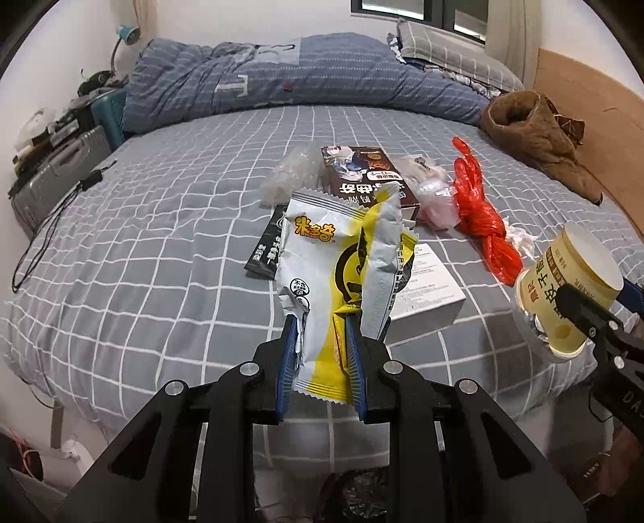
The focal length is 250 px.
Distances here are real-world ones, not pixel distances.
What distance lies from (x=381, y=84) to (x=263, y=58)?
1.395 feet

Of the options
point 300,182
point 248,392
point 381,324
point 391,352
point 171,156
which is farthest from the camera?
point 171,156

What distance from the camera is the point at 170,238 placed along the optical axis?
26.5cm

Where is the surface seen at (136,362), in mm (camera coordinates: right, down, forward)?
(-164, 88, 163)

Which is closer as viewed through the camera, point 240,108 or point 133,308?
point 133,308

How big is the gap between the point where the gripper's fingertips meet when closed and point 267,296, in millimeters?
95

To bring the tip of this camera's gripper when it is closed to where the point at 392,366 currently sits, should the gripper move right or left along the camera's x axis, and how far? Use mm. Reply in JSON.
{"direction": "right", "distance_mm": 24}

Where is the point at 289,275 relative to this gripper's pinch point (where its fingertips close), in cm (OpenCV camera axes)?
(-1.5, -2.9, -1.1)

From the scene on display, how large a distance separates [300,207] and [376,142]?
453 millimetres

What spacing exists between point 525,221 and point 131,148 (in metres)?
1.08

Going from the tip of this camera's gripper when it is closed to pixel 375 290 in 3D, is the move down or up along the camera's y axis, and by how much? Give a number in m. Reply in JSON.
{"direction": "up", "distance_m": 0.023}

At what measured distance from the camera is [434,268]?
186mm

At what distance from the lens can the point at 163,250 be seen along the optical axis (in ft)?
0.82

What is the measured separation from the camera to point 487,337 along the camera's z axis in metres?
0.18

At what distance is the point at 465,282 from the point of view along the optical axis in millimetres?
221

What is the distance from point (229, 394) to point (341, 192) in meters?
0.23

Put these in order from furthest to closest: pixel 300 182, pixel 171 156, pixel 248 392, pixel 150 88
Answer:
pixel 150 88 > pixel 171 156 > pixel 300 182 > pixel 248 392

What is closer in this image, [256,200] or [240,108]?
[256,200]

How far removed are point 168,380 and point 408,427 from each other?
0.621ft

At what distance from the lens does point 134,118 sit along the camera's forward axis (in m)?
0.61

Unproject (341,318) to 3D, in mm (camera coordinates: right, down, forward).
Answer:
(10, 25, 109)

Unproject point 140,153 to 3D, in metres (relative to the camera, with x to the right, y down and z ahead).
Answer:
(-0.542, -0.333, 0.546)

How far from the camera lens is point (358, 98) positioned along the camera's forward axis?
2.377ft

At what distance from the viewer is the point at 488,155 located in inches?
19.97

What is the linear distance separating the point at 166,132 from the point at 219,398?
3.098 feet

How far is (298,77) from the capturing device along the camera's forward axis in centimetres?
65.3

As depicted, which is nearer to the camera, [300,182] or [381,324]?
[381,324]
